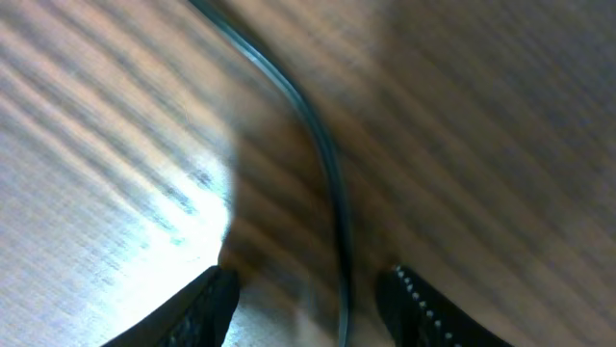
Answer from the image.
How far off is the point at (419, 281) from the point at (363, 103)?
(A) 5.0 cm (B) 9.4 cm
(A) 5.0 cm
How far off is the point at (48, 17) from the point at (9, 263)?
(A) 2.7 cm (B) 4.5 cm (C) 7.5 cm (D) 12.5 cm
(C) 7.5 cm
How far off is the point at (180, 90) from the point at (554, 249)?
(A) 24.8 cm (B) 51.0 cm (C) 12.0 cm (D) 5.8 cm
(C) 12.0 cm
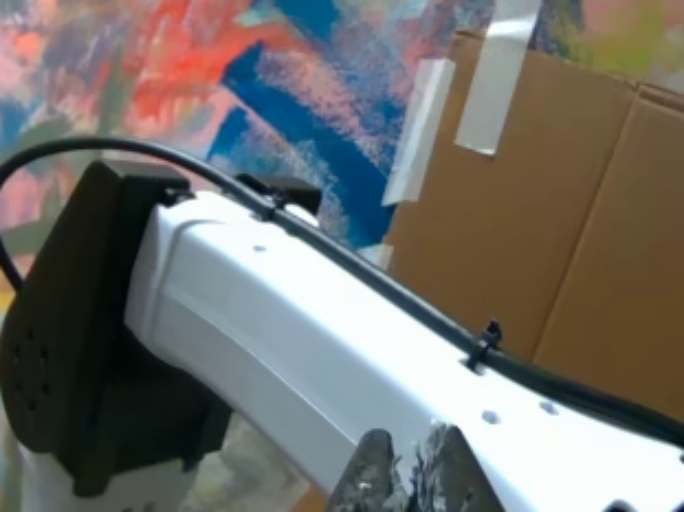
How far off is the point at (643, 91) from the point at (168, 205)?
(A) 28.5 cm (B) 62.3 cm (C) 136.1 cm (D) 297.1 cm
(B) 62.3 cm
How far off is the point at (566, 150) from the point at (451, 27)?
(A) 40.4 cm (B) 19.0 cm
(B) 19.0 cm
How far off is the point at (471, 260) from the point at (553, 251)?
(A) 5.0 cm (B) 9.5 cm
(B) 9.5 cm
